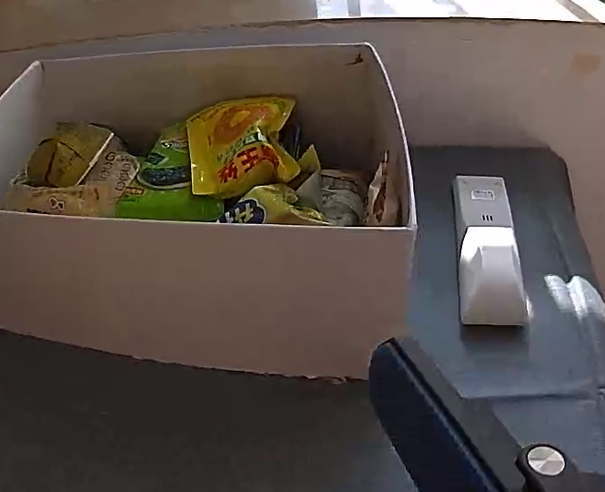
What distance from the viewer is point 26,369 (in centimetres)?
33.7

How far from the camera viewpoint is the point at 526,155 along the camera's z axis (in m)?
0.49

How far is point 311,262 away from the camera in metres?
0.27

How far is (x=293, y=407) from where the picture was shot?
31.9cm

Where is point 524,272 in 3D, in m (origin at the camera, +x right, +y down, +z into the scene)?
(0.162, 0.022, 0.383)

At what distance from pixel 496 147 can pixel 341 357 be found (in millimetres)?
285

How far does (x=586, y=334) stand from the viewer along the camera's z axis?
33.9cm

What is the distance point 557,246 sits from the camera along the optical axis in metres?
0.40

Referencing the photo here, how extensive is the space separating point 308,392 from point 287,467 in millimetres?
50

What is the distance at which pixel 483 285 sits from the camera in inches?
13.72

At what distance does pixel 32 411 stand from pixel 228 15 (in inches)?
14.30

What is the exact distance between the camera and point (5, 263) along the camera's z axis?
0.30m

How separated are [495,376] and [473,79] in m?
0.26

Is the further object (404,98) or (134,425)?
(404,98)

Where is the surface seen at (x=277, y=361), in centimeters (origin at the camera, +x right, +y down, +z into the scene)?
(-1.3, 6.7, 32.5)

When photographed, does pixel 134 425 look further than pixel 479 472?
Yes

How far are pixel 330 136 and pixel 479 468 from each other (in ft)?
1.24

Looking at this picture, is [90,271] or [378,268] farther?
[90,271]

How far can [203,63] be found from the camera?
0.41m

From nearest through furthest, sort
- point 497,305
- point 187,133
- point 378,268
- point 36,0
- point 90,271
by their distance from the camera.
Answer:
point 378,268 < point 90,271 < point 497,305 < point 187,133 < point 36,0

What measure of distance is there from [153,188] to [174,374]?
123mm

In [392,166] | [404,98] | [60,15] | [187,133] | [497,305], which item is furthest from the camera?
[60,15]

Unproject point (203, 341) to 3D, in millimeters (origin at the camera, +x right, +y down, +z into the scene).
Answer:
(-56, 56, 320)
